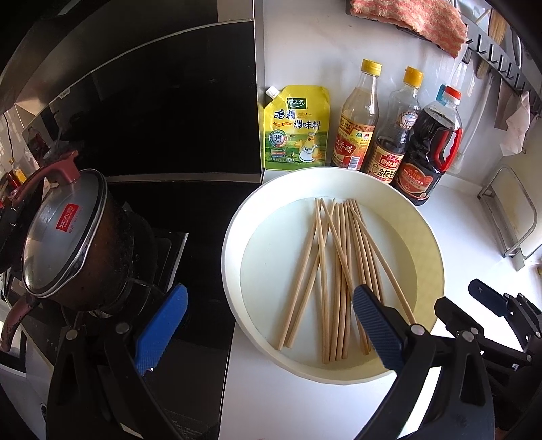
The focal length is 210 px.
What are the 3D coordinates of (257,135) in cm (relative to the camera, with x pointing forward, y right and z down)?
(32.6, -2.2, -15.5)

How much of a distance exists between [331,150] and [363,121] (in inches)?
4.65

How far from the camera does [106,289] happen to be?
0.191 metres

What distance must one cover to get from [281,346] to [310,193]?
23.4 cm

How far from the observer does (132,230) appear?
9.98 inches

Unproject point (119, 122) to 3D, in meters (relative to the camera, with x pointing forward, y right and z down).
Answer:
(0.291, -0.301, -0.208)

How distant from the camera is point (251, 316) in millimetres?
233

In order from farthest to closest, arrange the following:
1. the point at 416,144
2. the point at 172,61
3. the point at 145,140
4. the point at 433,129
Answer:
the point at 145,140
the point at 416,144
the point at 433,129
the point at 172,61

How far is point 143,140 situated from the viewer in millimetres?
337

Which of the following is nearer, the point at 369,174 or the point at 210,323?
the point at 210,323

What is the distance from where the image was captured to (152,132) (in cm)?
32.1

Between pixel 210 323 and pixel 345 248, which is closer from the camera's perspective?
pixel 210 323

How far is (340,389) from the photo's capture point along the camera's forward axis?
0.634 ft

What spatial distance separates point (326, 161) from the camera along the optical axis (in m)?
0.417

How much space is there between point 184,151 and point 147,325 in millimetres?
369

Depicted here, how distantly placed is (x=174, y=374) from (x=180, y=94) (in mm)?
414

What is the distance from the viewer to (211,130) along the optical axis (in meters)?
0.322
